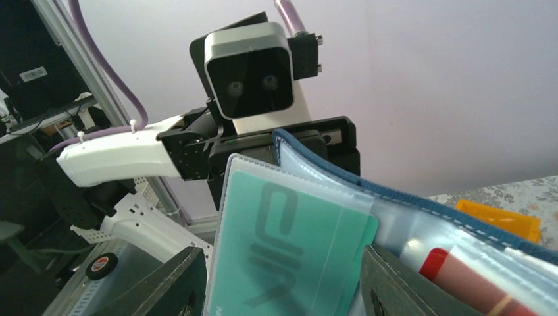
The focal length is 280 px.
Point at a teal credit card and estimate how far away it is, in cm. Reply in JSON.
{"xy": [293, 238], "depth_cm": 9.6}
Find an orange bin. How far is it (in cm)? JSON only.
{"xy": [516, 223], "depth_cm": 48.3}
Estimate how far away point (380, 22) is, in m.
0.521
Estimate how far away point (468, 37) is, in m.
0.524
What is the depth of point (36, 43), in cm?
65.1
